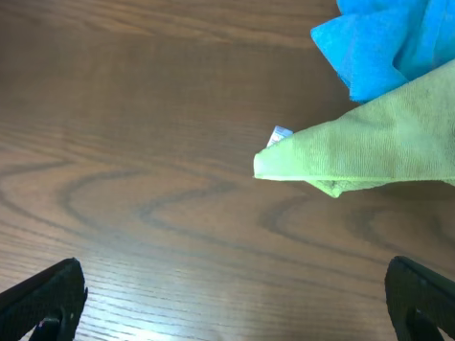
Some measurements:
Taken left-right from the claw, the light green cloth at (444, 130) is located 20.6 cm right.
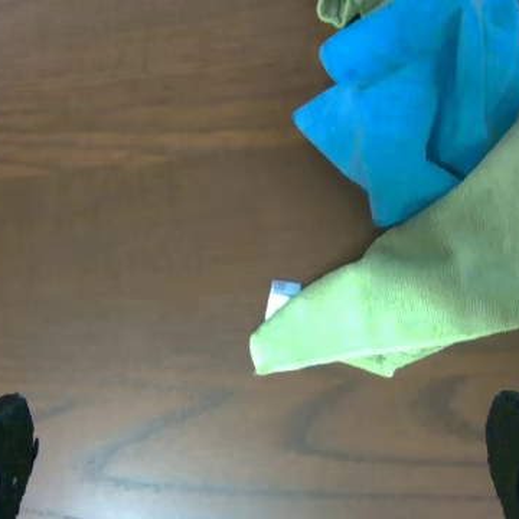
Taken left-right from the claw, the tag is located 2.1 cm right.
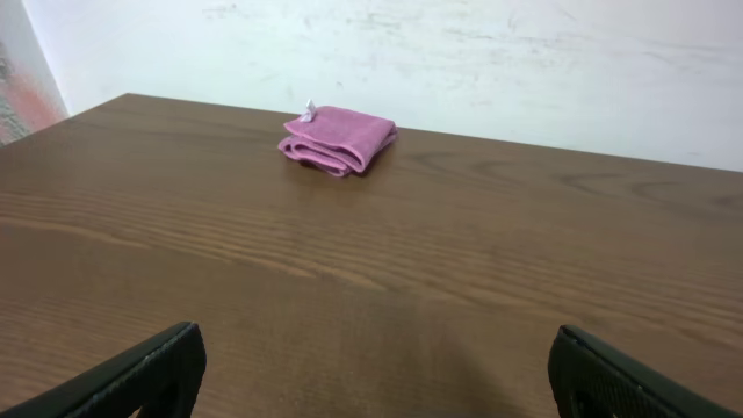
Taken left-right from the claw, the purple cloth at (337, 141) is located 4.5 cm left.
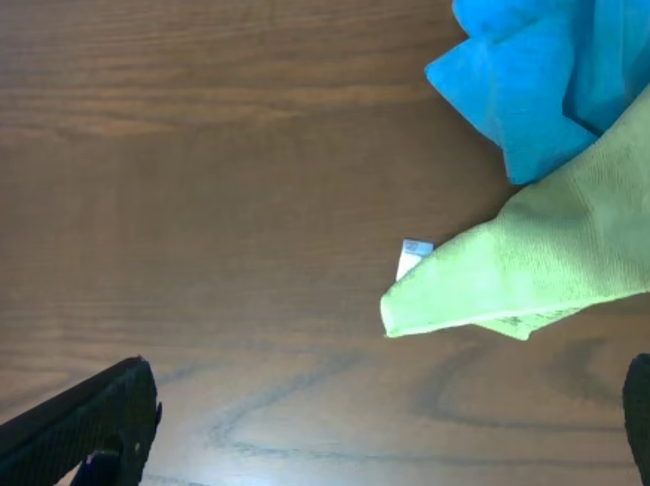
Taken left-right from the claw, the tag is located 2.4 cm right.
